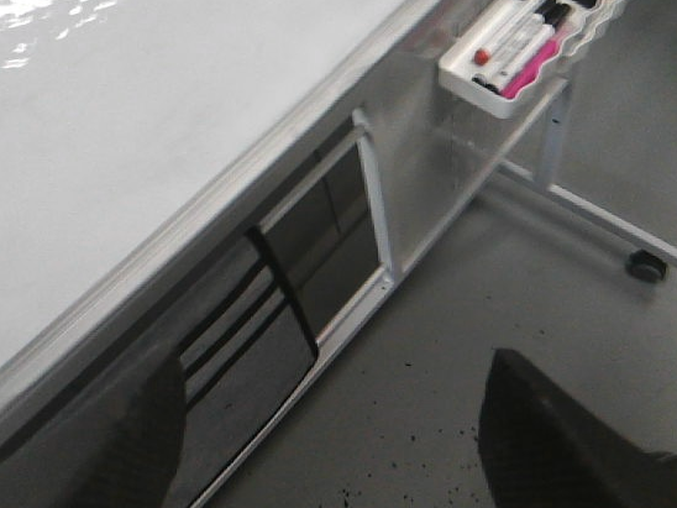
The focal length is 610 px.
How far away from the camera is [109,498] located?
8.1cm

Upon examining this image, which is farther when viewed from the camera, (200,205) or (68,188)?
(200,205)

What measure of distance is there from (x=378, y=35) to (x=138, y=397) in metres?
0.36

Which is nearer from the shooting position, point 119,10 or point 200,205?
point 119,10

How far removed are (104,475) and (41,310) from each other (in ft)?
0.91

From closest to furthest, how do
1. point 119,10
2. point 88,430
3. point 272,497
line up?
point 88,430
point 119,10
point 272,497

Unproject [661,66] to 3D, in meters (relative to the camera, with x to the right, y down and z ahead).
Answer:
(0.736, -0.428, 1.381)

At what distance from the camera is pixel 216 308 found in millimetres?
479

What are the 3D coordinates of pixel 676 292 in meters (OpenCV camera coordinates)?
(0.616, 0.069, 1.130)

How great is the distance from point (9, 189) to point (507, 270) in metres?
1.02

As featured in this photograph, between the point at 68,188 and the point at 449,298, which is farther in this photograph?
the point at 449,298

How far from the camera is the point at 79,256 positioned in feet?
1.08

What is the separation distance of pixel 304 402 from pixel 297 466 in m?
0.11

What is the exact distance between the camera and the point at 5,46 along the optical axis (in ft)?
0.95

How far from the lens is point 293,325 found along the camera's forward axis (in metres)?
0.60

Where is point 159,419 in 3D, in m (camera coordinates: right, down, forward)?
(-0.028, 0.026, 0.099)

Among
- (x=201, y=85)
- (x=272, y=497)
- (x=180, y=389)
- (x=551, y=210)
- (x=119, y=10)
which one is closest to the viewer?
(x=180, y=389)

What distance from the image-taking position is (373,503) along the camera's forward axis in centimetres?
102.0

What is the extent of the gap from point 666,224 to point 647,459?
127.2 cm

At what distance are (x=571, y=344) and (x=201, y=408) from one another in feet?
2.55

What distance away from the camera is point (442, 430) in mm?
1061

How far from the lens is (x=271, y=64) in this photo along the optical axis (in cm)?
36.8

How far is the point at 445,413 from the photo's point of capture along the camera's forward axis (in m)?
1.07
